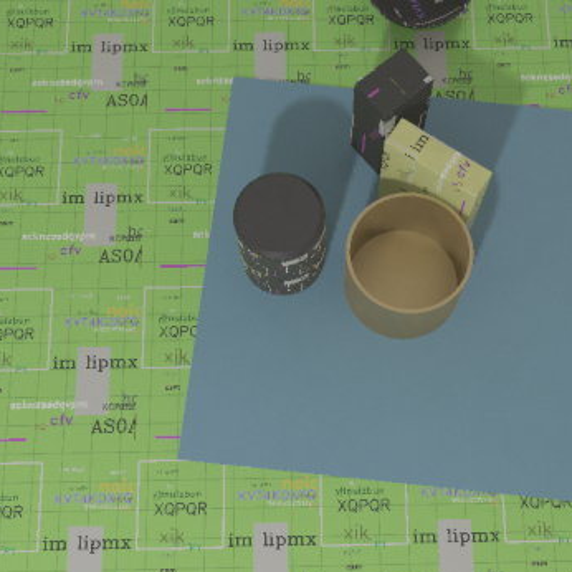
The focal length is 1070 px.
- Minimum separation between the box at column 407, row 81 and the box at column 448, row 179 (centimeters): 0.9 cm
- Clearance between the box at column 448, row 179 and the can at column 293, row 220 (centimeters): 6.5 cm
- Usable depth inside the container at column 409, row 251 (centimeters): 8.3 cm
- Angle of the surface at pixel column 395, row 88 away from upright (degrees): 90 deg
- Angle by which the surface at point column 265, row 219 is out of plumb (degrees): 90 deg
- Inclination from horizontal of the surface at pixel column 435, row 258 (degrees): 1 deg
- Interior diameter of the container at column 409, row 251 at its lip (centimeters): 9.8 cm
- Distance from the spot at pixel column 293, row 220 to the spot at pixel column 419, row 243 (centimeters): 15.5 cm
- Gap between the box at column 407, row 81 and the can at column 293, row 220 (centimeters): 7.9 cm
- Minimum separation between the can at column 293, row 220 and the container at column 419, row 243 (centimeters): 1.9 cm
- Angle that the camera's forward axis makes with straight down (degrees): 17 deg
